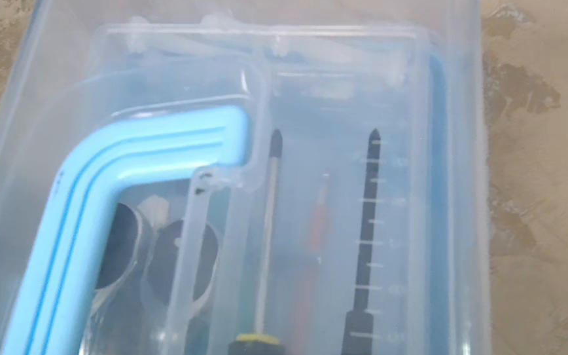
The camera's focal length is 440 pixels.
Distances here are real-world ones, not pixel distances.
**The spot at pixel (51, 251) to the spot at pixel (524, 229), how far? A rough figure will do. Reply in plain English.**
The 3D distance between the spot at pixel (51, 251) and the spot at pixel (524, 229) comes to 21 cm.

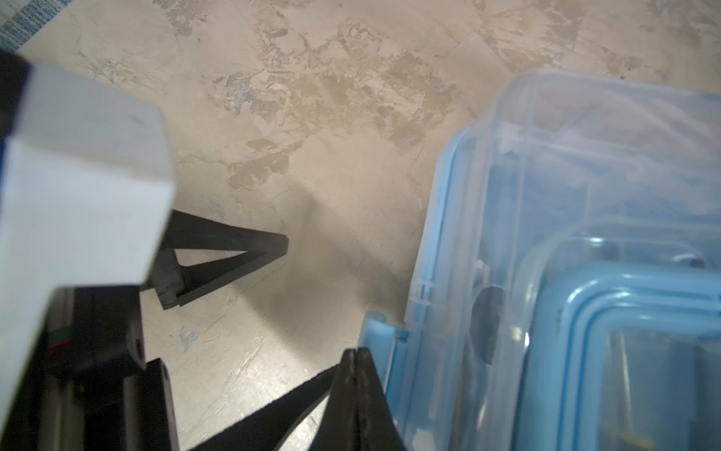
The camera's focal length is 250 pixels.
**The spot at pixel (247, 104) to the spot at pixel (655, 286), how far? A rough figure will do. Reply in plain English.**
The 3D distance between the spot at pixel (247, 104) and the spot at pixel (655, 286) comes to 29 cm.

